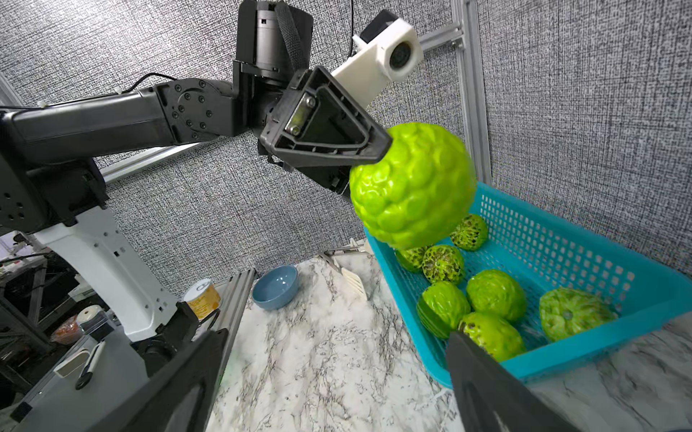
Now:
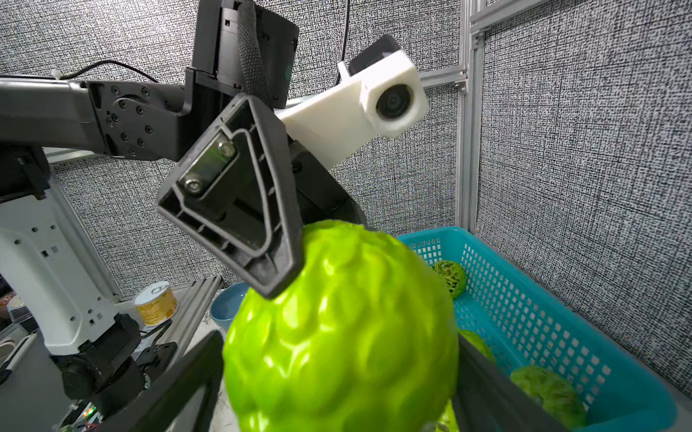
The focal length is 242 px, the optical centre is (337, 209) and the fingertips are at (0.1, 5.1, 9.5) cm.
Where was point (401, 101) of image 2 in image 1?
[405, 54]
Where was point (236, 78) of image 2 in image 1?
[274, 62]
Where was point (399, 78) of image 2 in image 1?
[402, 37]
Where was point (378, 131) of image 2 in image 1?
[391, 78]
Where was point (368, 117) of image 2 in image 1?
[384, 69]
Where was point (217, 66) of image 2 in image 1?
[256, 56]
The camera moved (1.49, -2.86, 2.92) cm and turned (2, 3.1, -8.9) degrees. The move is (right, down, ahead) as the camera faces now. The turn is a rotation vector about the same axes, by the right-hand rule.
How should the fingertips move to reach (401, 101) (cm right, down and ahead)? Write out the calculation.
Match in image 1: (405, 54)
Lens distortion: small, but non-square pixels can throw off triangulation
Depth by eye ≈ 12.5 cm
Right of the camera ≈ 3.3 cm
Down from the camera ≈ -5.2 cm
Offset = (right, down, depth) - fingertips = (3.3, -5.2, 12.5) - (0.1, 5.1, 9.5) = (3.2, -10.3, 3.0) cm
Between the fingers? no
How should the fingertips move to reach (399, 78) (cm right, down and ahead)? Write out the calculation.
Match in image 1: (402, 37)
Lens distortion: small, but non-square pixels can throw off triangulation
Depth by eye ≈ 11.5 cm
Right of the camera ≈ 3.0 cm
Down from the camera ≈ -5.8 cm
Offset = (right, down, depth) - fingertips = (3.0, -5.8, 11.5) - (0.1, 5.1, 9.5) = (2.9, -10.9, 2.0) cm
Between the fingers? no
